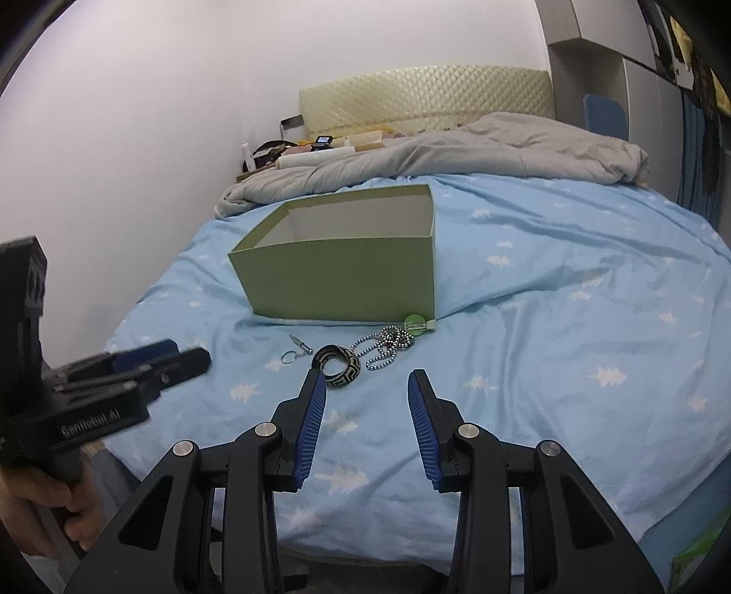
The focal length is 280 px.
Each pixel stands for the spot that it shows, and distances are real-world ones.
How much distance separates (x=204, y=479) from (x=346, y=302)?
0.883 ft

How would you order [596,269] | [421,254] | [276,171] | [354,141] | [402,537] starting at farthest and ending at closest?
[354,141] → [276,171] → [596,269] → [421,254] → [402,537]

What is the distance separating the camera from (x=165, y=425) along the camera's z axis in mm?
254

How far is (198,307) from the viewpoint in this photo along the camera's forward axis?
45.2cm

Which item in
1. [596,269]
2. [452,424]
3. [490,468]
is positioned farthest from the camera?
[596,269]

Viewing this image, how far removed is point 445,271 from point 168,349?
0.344 m

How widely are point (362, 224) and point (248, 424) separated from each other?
33.7 cm

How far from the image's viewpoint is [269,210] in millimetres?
796

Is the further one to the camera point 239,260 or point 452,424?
point 239,260

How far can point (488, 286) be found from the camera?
33.2cm

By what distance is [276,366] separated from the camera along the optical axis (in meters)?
0.303

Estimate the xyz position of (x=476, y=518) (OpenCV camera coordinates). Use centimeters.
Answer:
(2.5, 4.7, 4.5)

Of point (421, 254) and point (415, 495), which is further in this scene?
point (421, 254)

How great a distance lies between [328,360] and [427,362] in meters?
0.103

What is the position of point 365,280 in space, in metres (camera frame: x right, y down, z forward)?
(0.003, -0.026, 0.298)

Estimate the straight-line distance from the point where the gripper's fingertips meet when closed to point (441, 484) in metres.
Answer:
0.070

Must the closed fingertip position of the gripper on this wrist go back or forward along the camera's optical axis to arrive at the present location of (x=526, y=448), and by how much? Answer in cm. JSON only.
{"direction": "back", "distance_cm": 6.1}

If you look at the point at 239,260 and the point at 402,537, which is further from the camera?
the point at 239,260

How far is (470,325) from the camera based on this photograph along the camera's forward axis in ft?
0.975

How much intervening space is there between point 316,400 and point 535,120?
55.05 inches

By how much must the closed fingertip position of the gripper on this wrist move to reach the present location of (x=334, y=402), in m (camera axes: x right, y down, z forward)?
(-0.027, 0.054, 0.120)

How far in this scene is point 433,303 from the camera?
29.6 centimetres

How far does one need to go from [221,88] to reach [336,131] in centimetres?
90.1

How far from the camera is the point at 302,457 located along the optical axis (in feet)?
0.243

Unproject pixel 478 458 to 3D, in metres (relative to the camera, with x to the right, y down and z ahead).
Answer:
(0.032, 0.042, 0.064)

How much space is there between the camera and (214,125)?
4.357 feet

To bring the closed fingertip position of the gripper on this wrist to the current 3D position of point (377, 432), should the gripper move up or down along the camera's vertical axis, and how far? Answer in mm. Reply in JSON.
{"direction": "down", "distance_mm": 69}
